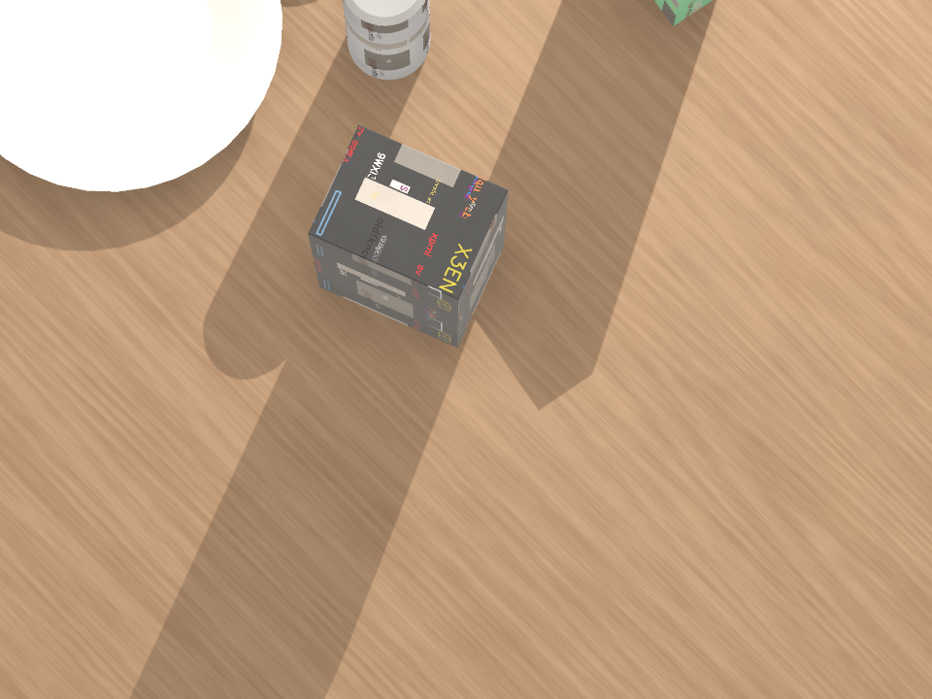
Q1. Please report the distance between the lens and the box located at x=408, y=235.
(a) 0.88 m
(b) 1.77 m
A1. b

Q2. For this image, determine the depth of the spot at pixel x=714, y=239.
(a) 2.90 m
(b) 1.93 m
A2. b

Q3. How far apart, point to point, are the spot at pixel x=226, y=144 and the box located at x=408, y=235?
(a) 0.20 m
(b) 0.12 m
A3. a

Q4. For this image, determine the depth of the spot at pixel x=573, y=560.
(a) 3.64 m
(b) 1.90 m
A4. b

